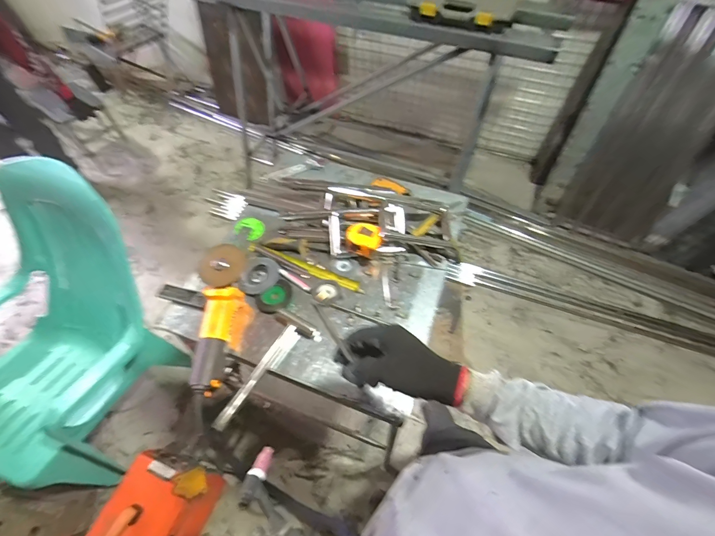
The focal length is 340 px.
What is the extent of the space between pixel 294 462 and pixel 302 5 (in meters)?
2.236

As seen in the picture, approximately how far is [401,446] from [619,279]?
1.485m

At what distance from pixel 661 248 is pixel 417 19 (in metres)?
1.712

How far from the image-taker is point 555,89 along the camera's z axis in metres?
1.843

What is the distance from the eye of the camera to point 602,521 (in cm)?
23.6

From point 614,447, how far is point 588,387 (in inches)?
57.28

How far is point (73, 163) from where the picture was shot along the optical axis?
7.207 feet

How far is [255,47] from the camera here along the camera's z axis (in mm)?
1837

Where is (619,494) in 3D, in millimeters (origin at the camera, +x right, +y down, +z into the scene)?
(193, 167, 250)

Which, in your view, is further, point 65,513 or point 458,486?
point 65,513

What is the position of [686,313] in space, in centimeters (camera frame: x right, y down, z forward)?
(167.8, 23.2, 172.8)

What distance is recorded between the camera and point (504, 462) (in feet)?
1.309

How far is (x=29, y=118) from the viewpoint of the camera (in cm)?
196.4

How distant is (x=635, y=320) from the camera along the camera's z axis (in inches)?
67.59

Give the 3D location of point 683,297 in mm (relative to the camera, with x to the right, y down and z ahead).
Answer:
(1695, 154, 1763)

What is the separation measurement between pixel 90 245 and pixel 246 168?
1.192 m

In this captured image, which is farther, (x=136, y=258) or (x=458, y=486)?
(x=136, y=258)

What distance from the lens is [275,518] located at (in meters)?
0.492

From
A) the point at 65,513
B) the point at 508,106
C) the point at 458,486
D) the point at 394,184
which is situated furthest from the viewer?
the point at 508,106

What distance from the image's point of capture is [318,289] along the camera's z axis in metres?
0.758

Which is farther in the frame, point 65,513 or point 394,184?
point 65,513

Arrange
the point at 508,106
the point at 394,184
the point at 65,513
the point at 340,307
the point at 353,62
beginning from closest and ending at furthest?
the point at 340,307 → the point at 394,184 → the point at 65,513 → the point at 508,106 → the point at 353,62

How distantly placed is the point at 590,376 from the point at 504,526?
1617 millimetres
